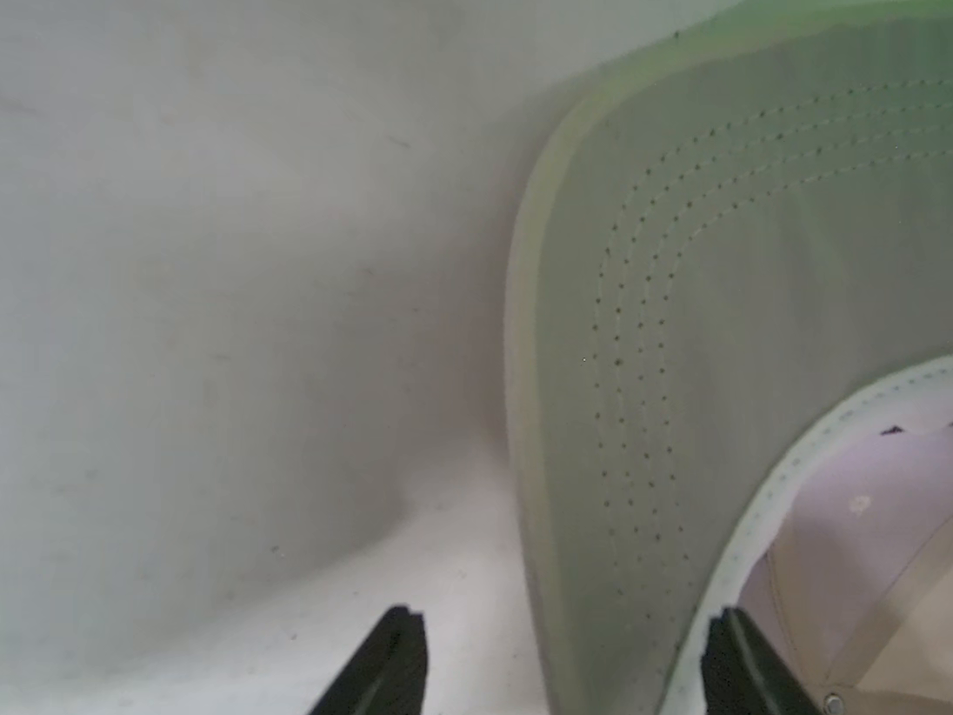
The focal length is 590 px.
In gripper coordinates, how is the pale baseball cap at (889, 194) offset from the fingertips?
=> Right 6.0 cm; up 5.7 cm; forward 4.2 cm
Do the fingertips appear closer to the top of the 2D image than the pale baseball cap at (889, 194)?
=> No
